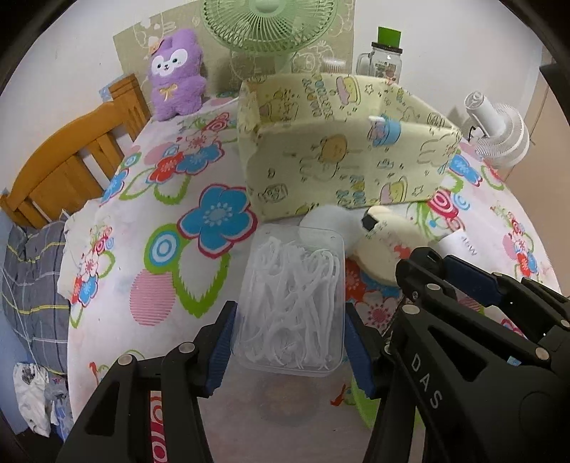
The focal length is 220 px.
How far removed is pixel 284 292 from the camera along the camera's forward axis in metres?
0.119

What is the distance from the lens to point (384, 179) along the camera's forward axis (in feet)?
0.561

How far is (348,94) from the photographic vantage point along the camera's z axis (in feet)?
0.740

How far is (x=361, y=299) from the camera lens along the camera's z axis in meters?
0.165

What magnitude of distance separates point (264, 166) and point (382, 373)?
139 millimetres

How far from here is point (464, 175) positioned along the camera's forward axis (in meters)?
0.244

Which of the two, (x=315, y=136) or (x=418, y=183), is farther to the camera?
(x=418, y=183)

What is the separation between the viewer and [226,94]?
0.424 metres

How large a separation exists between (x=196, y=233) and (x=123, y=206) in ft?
0.483

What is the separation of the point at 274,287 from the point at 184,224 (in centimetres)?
14.5

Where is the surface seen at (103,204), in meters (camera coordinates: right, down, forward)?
(-0.290, -0.070, 0.248)

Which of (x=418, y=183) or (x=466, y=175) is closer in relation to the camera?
(x=418, y=183)

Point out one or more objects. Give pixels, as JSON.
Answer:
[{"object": "clear plastic box", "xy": [292, 296]}]

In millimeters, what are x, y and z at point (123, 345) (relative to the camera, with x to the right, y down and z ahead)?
(-153, 90, 146)

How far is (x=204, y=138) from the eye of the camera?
0.306 metres

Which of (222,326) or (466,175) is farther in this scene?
(466,175)

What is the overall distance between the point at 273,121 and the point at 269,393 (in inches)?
11.50

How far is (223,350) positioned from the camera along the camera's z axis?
8.4 centimetres
